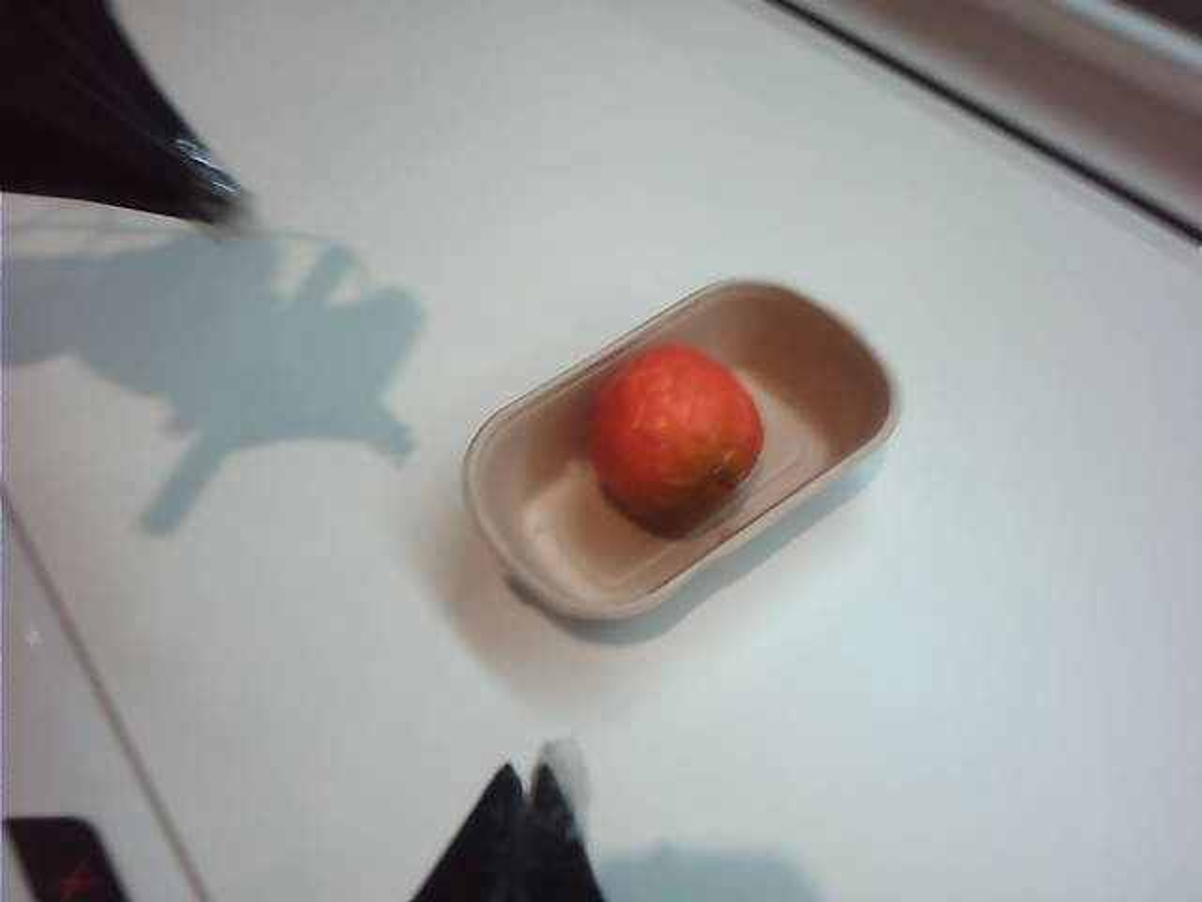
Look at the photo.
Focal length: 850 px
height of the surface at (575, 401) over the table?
3.8 centimetres

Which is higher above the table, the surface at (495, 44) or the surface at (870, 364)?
The surface at (870, 364)

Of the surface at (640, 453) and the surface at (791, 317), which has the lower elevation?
The surface at (791, 317)

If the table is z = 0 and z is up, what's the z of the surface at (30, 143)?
20.9 centimetres

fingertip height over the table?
25.1 centimetres

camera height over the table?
35.1 centimetres

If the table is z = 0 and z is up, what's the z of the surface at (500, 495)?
2.9 centimetres

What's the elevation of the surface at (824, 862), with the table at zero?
0.0 centimetres

